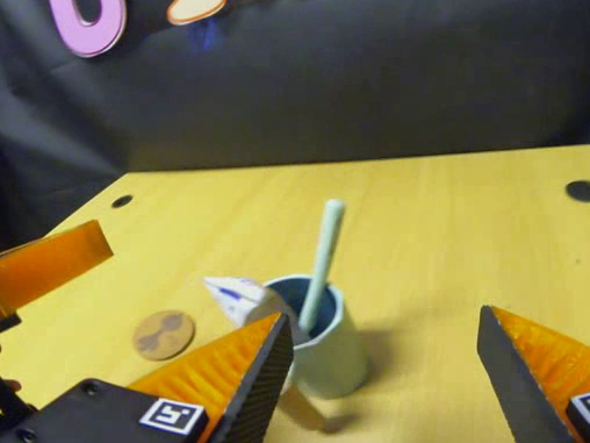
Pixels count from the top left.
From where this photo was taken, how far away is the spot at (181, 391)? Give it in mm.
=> around 99 mm
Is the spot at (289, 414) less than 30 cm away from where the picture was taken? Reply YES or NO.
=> YES
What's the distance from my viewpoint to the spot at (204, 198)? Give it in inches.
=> around 25.9 in
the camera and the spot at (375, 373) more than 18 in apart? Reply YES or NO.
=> NO
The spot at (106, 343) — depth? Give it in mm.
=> around 394 mm
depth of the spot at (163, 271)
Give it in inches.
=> around 19.6 in
